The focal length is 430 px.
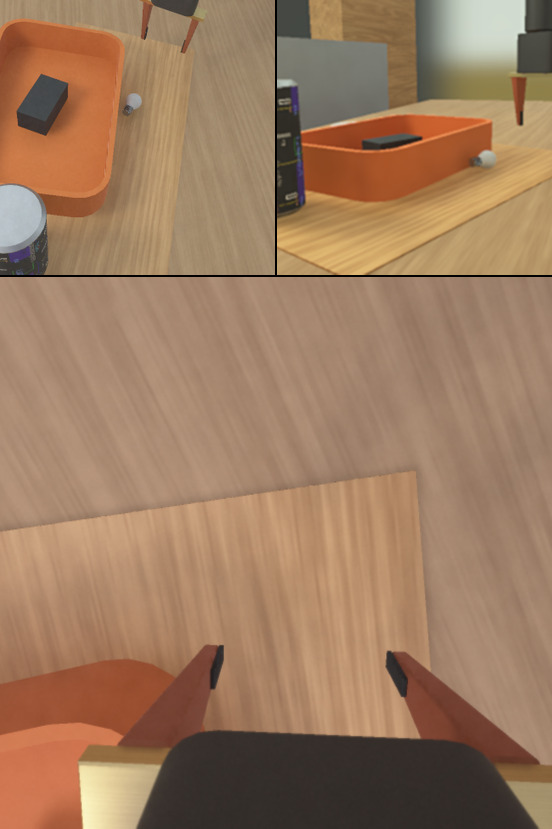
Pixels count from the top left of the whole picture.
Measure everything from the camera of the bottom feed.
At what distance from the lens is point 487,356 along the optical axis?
0.175 meters

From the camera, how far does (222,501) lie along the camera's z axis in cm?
18.6

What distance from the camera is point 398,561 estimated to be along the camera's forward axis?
19.1cm

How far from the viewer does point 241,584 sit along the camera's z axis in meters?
0.193

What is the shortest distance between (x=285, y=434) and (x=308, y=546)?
0.158ft

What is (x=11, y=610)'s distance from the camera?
0.197 metres

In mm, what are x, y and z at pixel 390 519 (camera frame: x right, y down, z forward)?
(49, -14, 187)

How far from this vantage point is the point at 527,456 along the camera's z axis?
18.3 centimetres

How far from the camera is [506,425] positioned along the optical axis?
0.181 meters

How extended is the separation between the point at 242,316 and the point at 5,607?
0.541 ft

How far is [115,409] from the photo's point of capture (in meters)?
0.180

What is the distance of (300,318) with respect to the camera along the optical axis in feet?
0.565

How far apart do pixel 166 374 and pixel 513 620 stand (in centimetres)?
18.4

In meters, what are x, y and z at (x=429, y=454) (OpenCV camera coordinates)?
(0.064, -0.041, 0.183)

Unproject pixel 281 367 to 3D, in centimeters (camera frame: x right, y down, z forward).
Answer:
(0.2, -7.5, 17.6)

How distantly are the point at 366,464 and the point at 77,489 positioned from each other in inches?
4.92
